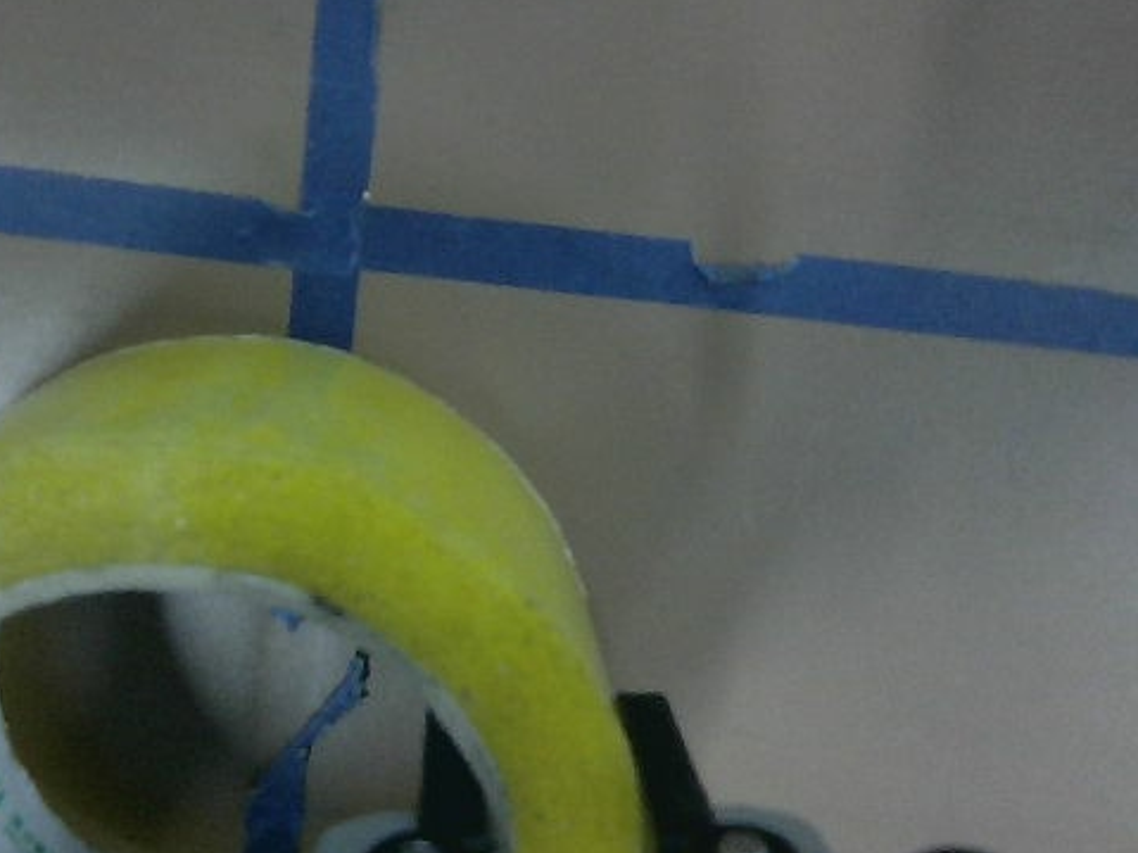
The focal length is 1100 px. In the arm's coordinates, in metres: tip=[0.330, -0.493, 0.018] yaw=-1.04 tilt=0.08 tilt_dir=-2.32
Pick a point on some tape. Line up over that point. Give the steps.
Tape: at (283, 471)
Spot straight below the gripper: (547, 766)
Error right in the picture ≈ -0.029 m
Error up in the picture ≈ 0.057 m
Picture right, in the arm's axes = (cos(yaw), sin(yaw)) = (cos(-1.04), sin(-1.04)) = (0.506, -0.862)
Picture up, in the arm's axes = (-sin(yaw), cos(yaw)) = (0.862, 0.506)
Move = error right × picture right + error up × picture up = -0.029 × (0.506, -0.862) + 0.057 × (0.862, 0.506) = (0.034, 0.054) m
Target = tip + move = (0.330, -0.493) + (0.034, 0.054) = (0.364, -0.439) m
Length of the move = √(0.034² + 0.054²) = 0.064 m
Lined up already (within 0.02 m)? 0.064 ≥ 0.02, so no
